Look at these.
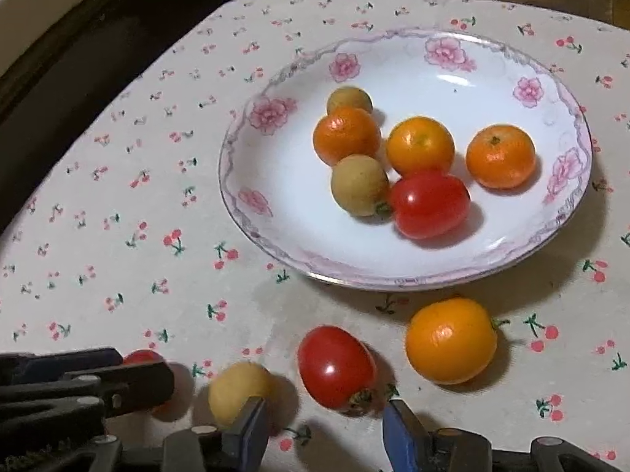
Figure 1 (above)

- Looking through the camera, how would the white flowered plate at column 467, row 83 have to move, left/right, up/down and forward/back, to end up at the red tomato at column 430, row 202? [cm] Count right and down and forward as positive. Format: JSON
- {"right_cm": -4.1, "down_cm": 8.8, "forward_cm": -5.6}
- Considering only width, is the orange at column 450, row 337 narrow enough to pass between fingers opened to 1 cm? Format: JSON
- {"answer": false}
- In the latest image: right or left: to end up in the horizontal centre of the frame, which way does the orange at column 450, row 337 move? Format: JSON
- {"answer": "left"}
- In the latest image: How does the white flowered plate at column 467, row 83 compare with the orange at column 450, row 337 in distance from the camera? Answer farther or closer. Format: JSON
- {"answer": "farther"}
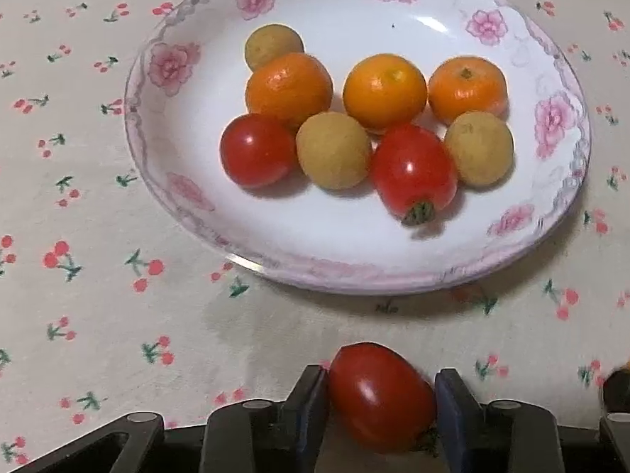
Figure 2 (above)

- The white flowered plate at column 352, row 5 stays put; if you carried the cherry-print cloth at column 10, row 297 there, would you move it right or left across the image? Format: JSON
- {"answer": "right"}
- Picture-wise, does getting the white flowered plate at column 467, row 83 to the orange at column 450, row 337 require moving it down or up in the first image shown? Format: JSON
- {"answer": "down"}
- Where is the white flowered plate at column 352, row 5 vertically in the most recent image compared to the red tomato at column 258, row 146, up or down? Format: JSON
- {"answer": "up"}
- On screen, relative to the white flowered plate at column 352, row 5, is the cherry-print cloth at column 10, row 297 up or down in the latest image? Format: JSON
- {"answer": "down"}
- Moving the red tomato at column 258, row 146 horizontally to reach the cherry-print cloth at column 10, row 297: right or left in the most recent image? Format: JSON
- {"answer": "left"}
